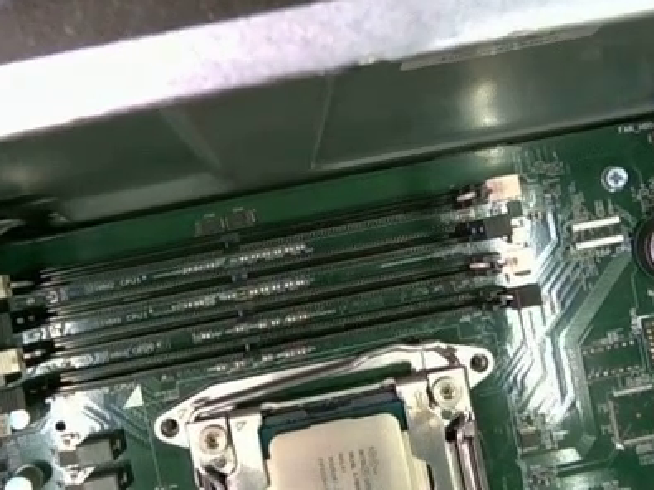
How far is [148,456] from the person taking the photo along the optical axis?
191 millimetres

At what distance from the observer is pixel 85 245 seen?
192 mm

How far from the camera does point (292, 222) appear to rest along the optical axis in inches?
7.67

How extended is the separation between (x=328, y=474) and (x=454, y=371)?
0.155ft

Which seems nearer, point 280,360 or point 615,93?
point 615,93

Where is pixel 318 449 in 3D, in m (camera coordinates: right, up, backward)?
(-0.002, -0.059, -0.187)

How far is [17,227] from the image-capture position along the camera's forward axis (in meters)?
0.181

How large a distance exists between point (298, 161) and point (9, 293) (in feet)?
0.284

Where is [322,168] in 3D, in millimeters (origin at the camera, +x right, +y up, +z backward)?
(-1, 22, -187)

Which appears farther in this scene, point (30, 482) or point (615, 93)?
point (30, 482)

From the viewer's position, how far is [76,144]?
0.119 metres

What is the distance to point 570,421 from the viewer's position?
0.199 metres

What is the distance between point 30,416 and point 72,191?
70mm

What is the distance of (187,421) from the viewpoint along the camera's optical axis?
19.0 centimetres

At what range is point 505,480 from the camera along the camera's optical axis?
19.7 centimetres

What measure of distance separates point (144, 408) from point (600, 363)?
138 mm

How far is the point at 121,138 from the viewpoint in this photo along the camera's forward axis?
0.119 m

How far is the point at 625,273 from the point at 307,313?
0.322ft

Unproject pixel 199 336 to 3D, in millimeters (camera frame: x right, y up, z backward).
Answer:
(-38, -27, -192)

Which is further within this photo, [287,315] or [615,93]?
[287,315]
